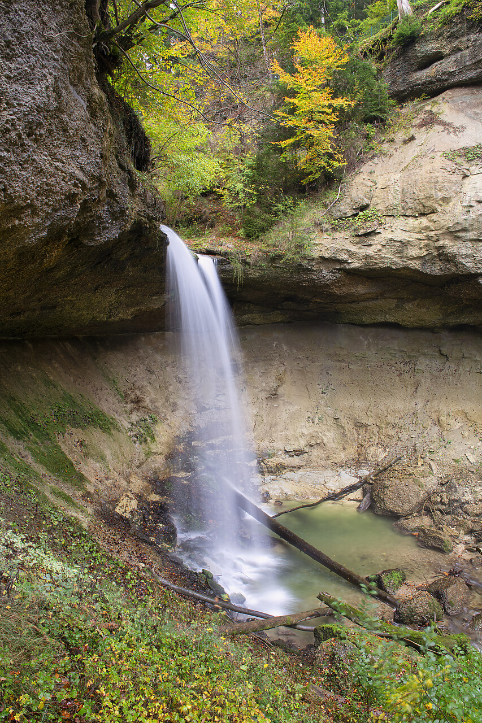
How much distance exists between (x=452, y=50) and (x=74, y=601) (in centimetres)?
1515

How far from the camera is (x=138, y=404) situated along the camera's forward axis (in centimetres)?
1094

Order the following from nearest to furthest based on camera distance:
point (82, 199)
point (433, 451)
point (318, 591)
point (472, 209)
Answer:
point (82, 199) < point (318, 591) < point (472, 209) < point (433, 451)

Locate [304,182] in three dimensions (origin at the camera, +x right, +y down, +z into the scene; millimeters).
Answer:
(1906, -5387, 11461)

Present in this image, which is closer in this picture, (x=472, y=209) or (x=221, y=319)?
(x=472, y=209)

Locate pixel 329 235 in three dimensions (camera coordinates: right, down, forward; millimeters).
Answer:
(2355, -3338, 10102)

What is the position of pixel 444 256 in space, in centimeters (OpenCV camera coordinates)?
(498, -256, 930)

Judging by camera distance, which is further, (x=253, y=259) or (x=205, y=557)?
(x=253, y=259)

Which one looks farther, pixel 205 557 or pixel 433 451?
pixel 433 451

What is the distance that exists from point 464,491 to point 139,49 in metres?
12.0

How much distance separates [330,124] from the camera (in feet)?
37.0

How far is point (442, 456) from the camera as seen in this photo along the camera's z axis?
10766 millimetres

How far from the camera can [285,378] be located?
12.7m

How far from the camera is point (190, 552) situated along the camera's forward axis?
789 cm

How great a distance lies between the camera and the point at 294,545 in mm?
8570

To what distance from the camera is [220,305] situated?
10.9 metres

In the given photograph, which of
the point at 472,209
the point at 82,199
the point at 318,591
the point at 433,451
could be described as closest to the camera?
the point at 82,199

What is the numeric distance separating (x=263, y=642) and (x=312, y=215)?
976cm

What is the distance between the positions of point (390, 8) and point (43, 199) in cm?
1698

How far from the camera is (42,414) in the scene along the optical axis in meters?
8.08

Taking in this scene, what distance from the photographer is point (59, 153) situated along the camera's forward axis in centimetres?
415

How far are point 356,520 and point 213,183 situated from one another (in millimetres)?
10906

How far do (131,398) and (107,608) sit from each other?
690 centimetres
